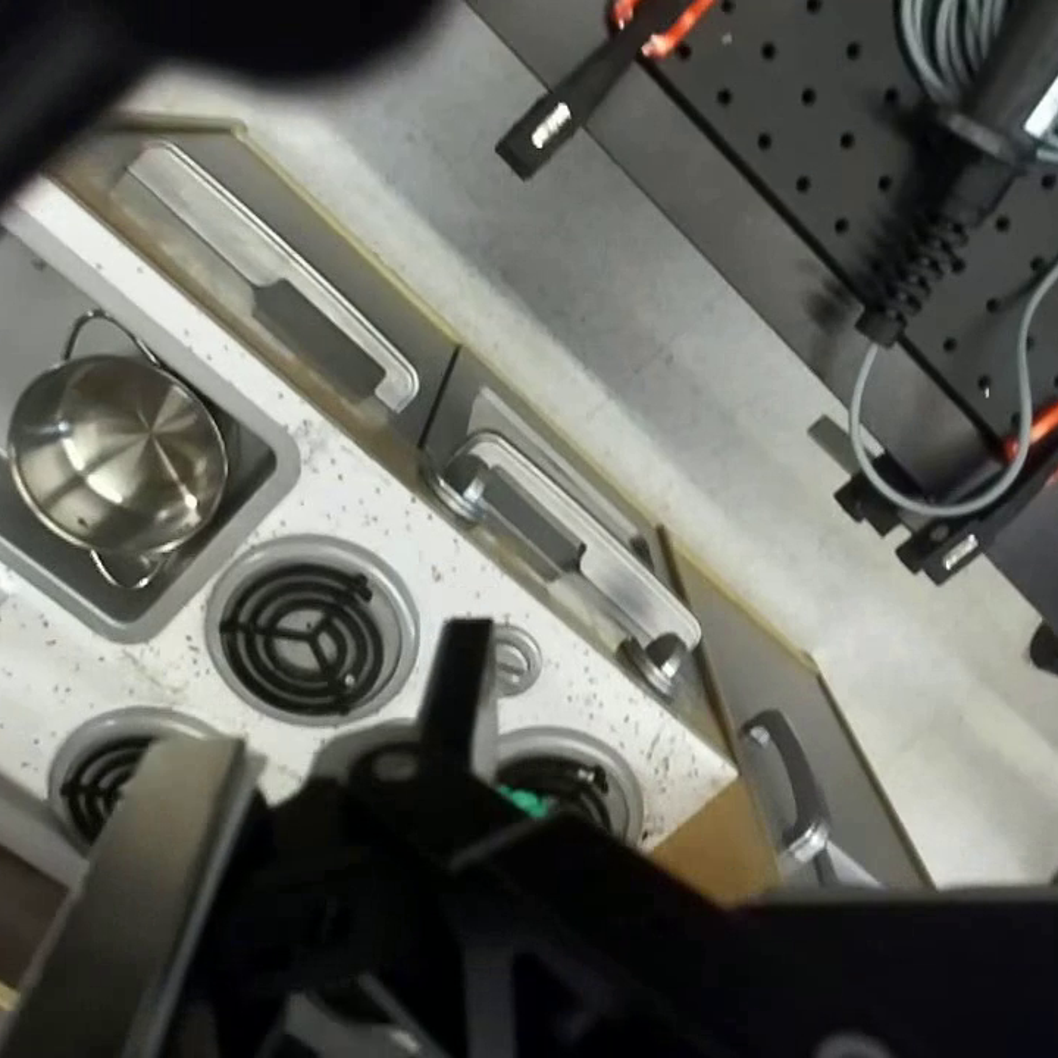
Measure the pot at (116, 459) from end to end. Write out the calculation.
Actual size ≈ 12.9 cm
Endpoints: (37, 377), (194, 535)
Size in pixels = sqrt((194 - 37)^2 + (535 - 377)^2) = 223 px
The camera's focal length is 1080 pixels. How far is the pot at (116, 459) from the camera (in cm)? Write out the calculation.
Depth = focal length * actual size / size in pixels = 1080 * 12.9 / 223 = 62.5 cm
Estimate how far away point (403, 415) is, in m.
0.782
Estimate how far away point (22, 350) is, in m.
0.663
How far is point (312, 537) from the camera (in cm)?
66.8
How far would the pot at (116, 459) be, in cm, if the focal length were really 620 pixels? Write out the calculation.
Depth = focal length * actual size / size in pixels = 620 * 12.9 / 223 = 35.9 cm
